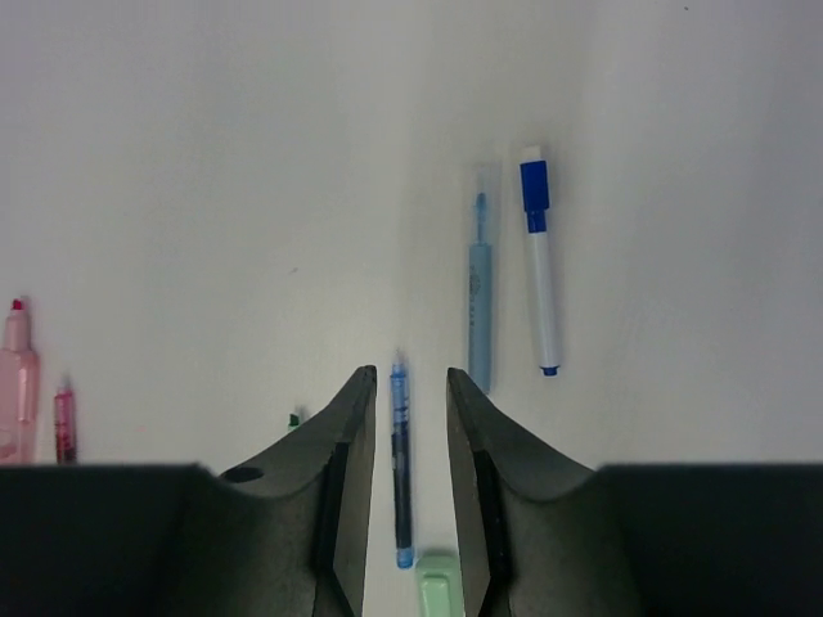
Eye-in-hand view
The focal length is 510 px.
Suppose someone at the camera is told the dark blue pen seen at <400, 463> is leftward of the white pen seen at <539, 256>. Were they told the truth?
Yes
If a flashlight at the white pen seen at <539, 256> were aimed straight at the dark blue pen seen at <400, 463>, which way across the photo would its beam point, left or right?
Left
